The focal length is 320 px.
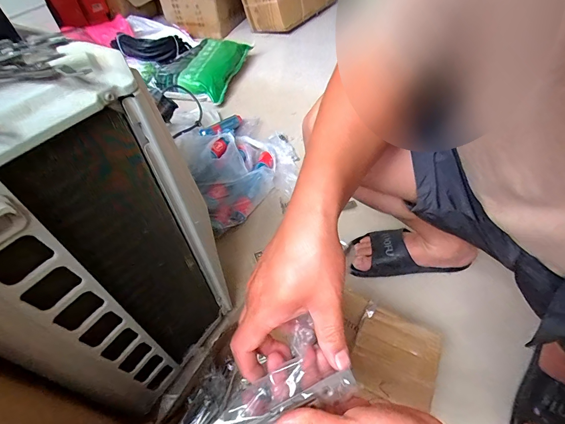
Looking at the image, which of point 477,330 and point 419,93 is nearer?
point 419,93

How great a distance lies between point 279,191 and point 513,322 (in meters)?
0.625

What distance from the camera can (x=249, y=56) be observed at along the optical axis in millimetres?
1575

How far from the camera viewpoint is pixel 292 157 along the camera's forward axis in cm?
103.4

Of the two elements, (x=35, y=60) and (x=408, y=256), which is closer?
(x=35, y=60)

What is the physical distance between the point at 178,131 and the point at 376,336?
74.5 cm

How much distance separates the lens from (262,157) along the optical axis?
39.61 inches

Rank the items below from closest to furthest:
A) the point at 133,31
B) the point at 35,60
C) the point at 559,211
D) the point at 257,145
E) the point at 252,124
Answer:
the point at 559,211 → the point at 35,60 → the point at 257,145 → the point at 252,124 → the point at 133,31

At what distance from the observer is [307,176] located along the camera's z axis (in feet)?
1.062

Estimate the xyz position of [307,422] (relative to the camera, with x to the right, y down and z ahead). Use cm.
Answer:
(2.1, 17.2, 26.1)

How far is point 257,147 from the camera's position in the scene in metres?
1.011

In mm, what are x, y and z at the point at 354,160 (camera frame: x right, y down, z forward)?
(77, -55, 342)

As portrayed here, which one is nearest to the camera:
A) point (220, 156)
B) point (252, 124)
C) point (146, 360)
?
point (146, 360)

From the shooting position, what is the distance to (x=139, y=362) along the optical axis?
50.3cm

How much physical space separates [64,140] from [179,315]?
0.372m

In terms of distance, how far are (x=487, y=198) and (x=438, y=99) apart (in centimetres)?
11.5

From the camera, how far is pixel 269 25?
1.702 meters

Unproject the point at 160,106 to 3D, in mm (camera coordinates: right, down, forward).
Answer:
(-343, -296, 898)

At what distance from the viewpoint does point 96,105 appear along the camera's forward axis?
30.4 cm

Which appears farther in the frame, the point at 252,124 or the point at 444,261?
the point at 252,124

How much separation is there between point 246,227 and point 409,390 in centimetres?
53.2

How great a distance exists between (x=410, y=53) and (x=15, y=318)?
487mm

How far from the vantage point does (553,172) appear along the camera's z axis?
0.247m
